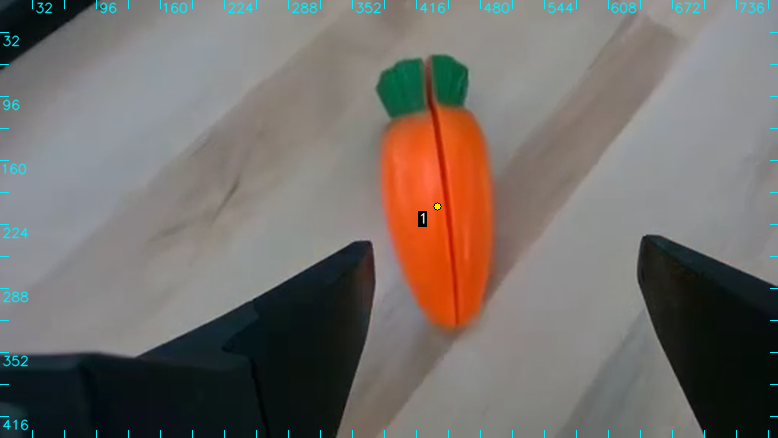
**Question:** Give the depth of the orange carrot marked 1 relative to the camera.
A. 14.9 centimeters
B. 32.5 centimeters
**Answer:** A.

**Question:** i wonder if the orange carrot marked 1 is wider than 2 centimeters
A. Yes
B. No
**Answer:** A.

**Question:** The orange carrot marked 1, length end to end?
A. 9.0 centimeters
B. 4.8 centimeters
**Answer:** A.

